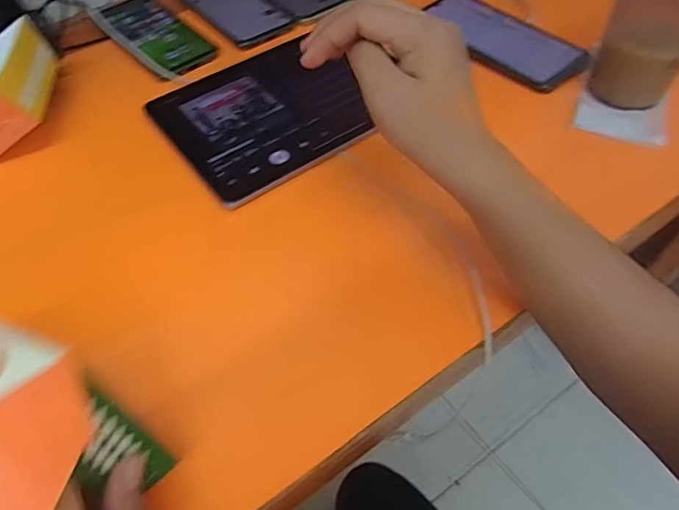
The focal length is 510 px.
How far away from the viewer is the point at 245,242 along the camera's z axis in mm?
415

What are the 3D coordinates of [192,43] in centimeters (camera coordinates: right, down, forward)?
(-16.5, -23.7, 53.2)

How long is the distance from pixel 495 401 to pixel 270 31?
0.874 meters

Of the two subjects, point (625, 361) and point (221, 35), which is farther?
point (221, 35)

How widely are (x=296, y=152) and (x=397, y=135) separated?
6.61 inches

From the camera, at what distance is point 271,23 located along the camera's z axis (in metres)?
0.561

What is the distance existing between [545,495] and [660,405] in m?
0.873

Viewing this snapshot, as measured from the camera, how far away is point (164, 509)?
293 millimetres

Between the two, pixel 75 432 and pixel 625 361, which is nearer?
pixel 75 432

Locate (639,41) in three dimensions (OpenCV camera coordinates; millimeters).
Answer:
(250, -184, 462)

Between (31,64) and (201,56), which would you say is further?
(201,56)

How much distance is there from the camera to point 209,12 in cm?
57.2

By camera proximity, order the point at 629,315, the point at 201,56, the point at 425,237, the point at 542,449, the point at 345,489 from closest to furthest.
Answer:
1. the point at 629,315
2. the point at 425,237
3. the point at 201,56
4. the point at 345,489
5. the point at 542,449

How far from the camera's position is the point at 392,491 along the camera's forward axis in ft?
2.433

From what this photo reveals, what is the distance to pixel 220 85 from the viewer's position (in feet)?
1.620

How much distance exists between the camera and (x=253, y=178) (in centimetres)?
42.0

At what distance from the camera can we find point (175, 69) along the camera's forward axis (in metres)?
0.506

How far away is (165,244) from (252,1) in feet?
1.148

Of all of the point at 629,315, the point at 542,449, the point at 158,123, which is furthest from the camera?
the point at 542,449

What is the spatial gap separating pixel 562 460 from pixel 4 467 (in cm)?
108.8

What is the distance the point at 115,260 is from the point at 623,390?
36.6 centimetres

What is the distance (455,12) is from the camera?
56.5 centimetres

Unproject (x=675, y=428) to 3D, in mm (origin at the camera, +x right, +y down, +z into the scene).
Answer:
(181, 93, 321)
